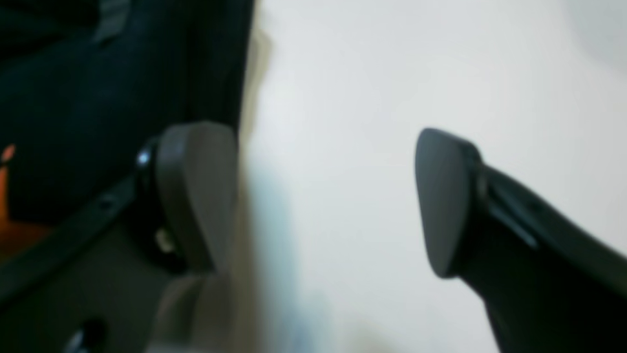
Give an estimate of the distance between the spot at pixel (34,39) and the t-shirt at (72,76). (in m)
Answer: 0.050 meters
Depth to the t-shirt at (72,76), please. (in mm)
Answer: 182 millimeters
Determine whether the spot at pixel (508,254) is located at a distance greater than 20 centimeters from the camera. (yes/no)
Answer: No
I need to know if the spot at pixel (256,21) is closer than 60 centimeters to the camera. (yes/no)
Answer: Yes
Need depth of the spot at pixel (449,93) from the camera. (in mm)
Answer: 203 millimeters
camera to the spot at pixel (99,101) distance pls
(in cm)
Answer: 17.0 centimeters
